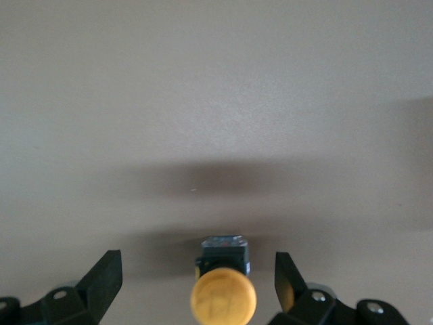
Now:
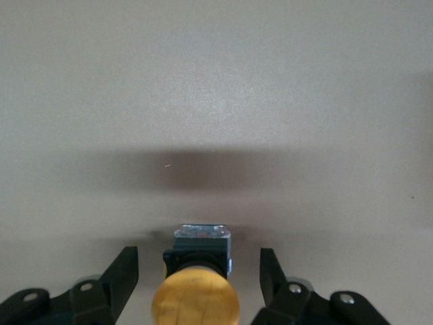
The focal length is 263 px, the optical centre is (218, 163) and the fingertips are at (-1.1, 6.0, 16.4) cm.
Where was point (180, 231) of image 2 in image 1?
[207, 242]
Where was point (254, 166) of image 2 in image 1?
[264, 175]
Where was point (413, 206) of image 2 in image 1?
[401, 212]
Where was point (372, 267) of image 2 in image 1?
[370, 264]
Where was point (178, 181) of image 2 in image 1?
[199, 188]
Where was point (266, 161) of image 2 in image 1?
[273, 171]
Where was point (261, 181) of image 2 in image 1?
[270, 188]
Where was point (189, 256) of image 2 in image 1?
[216, 261]
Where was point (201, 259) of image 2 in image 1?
[225, 262]
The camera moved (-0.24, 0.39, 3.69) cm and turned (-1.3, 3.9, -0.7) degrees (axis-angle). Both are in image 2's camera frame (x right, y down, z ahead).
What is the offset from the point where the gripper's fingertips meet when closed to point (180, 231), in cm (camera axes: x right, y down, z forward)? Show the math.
Same point in image 1: (207, 242)
Lens distortion: small
Corrected for the turn = (207, 242) rotated by (1.3, -3.9, 0.7) degrees = (188, 236)
Parallax in x = 188 - 180 = 8 px, too small to triangulate
Depth ≈ 17.6 cm
Right of the camera = (x - centre x) * depth / focal length = (180 - 218) * 17.6 / 263 = -2.5 cm
Down from the camera = (y - centre y) * depth / focal length = (231 - 163) * 17.6 / 263 = 4.6 cm
Offset = (right, down, depth) - fingertips = (-2.5, 4.6, 17.6) - (-1.1, 6.0, 16.4) = (-1.4, -1.4, 1.2) cm
Between the fingers? maybe
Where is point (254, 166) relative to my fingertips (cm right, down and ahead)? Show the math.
Same point in image 1: (264, 175)
Lens distortion: small
Corrected for the turn = (264, 175) rotated by (1.3, -3.9, 0.7) degrees = (246, 169)
Parallax in x = 246 - 254 = -8 px, too small to triangulate
Depth ≈ 18.7 cm
Right of the camera = (x - centre x) * depth / focal length = (254 - 218) * 18.7 / 263 = 2.6 cm
Down from the camera = (y - centre y) * depth / focal length = (166 - 163) * 18.7 / 263 = 0.2 cm
Offset = (right, down, depth) - fingertips = (2.6, 0.2, 18.7) - (-1.1, 6.0, 16.4) = (3.7, -5.8, 2.3) cm
Between the fingers? no
